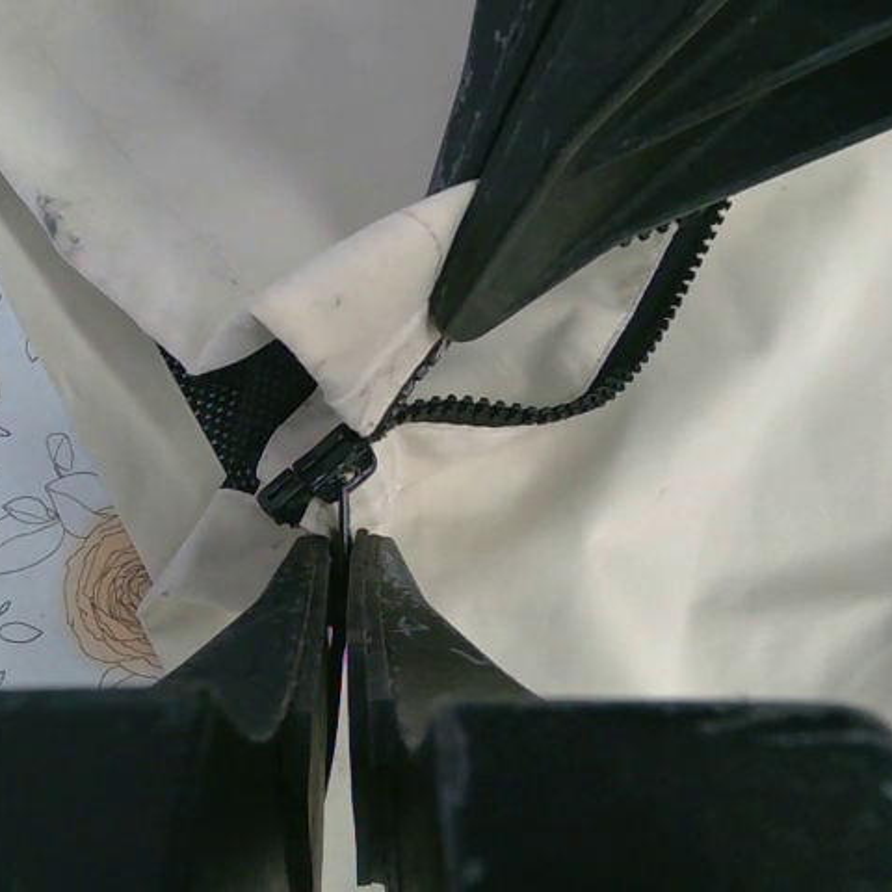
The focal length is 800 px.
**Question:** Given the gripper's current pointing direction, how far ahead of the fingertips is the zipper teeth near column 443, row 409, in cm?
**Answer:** 3.1

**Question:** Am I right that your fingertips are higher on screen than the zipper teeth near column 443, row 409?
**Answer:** No

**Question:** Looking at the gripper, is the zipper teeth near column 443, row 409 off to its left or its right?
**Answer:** right

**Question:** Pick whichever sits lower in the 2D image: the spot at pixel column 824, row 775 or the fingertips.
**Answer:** The spot at pixel column 824, row 775

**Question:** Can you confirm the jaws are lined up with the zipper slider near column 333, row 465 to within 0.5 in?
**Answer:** No

